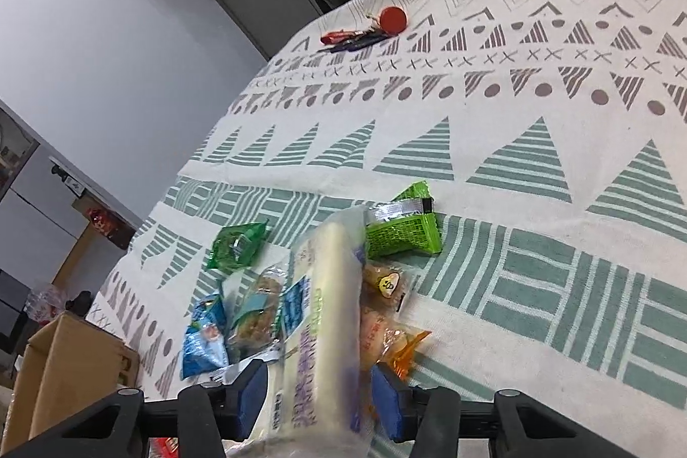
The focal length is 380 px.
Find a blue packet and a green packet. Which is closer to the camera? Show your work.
Blue packet: at (204, 354), depth ≈ 26.7 cm
Green packet: at (235, 246), depth ≈ 31.8 cm
Depths: 26.7 < 31.8
Answer: blue packet
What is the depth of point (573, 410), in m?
0.132
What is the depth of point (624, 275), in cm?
14.3
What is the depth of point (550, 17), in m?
0.263
